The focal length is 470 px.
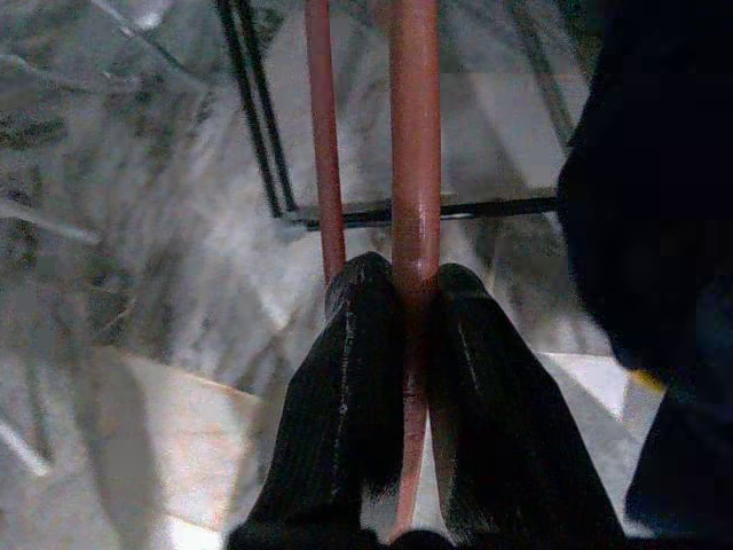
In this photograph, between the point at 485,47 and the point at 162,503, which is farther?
the point at 485,47

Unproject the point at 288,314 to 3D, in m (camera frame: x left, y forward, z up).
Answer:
(0.136, 0.797, -0.072)

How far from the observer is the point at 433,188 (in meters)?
0.08

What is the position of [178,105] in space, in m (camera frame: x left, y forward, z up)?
(0.395, 0.965, 0.349)

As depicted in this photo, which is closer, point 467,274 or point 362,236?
point 467,274

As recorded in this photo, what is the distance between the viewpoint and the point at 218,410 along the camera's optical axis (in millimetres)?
753

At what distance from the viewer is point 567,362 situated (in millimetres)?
745

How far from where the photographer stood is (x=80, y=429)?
0.76 metres

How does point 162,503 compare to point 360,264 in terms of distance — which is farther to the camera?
point 162,503

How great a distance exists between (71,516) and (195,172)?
0.61 metres

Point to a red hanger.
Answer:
[412,150]

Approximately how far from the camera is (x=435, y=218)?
81 mm

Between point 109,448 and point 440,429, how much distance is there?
83.6cm

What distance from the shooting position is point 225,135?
933 mm

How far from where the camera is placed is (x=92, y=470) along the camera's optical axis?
737mm

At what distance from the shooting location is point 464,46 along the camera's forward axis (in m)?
0.97

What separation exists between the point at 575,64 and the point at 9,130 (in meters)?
1.17

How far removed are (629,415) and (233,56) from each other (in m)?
0.78
